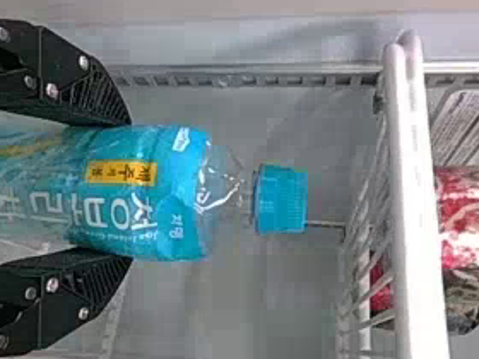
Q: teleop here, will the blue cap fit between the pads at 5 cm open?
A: yes
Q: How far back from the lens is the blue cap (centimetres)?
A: 17.6
